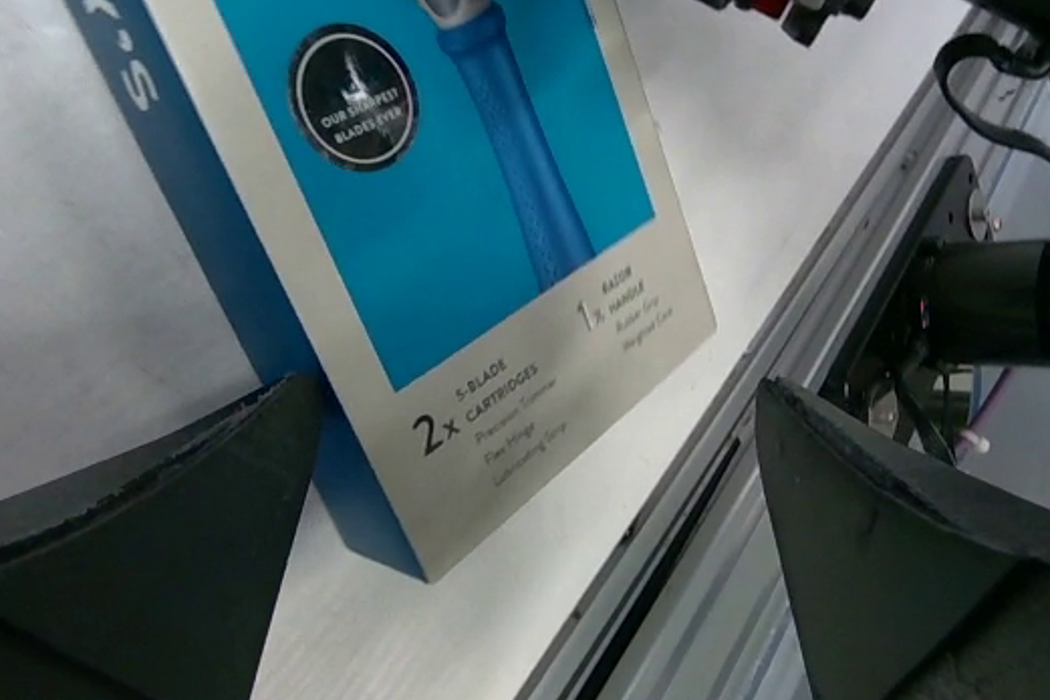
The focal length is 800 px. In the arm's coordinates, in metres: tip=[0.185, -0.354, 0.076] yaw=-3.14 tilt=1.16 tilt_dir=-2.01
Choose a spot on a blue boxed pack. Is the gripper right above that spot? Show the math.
Blue boxed pack: pixel (365, 63)
Where the gripper would land: (460, 387)
Offset right in the picture ~ -0.026 m
Offset up in the picture ~ 0.063 m
Picture right, in the arm's axes = (cos(yaw), sin(yaw)) = (cos(-3.14), sin(-3.14)) = (-1.000, -0.002)
Picture up, in the arm's axes = (-sin(yaw), cos(yaw)) = (0.002, -1.000)
Move = offset right * picture right + offset up * picture up = -0.026 * (-1.000, -0.002) + 0.063 * (0.002, -1.000) = (0.026, -0.063) m
Goal = tip + move = (0.185, -0.354) + (0.026, -0.063) = (0.211, -0.417) m
Length of the move = sqrt(0.026**2 + (-0.063)**2) = 0.068 m
Lined up (within 0.02 m)? 0.068 >= 0.02, so no
